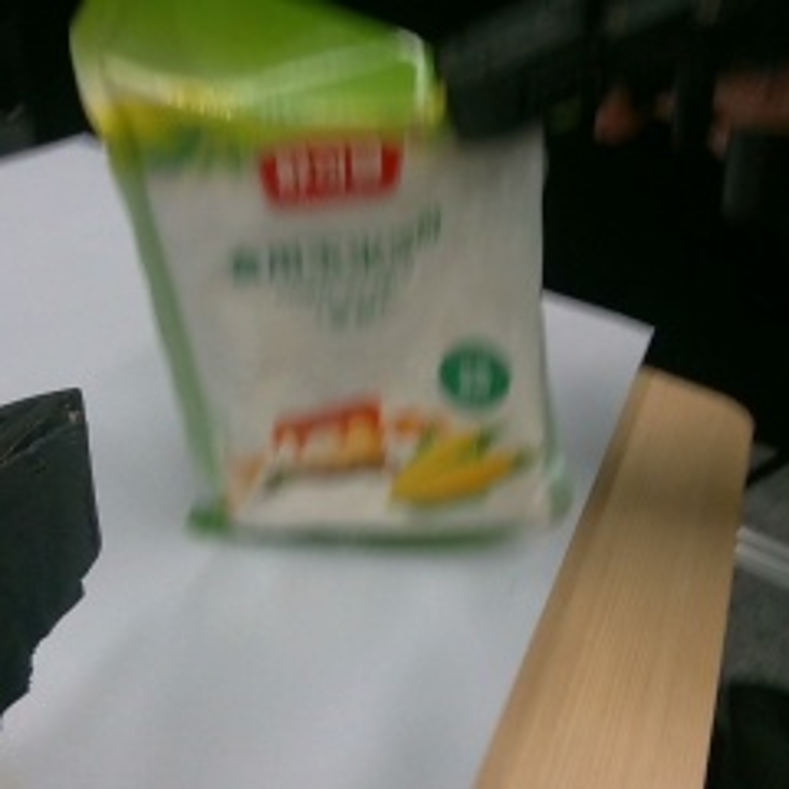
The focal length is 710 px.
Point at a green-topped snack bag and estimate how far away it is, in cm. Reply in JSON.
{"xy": [340, 228], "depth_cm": 21.7}
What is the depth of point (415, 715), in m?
0.239
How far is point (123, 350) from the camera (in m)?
0.385
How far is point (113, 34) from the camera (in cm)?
19.6
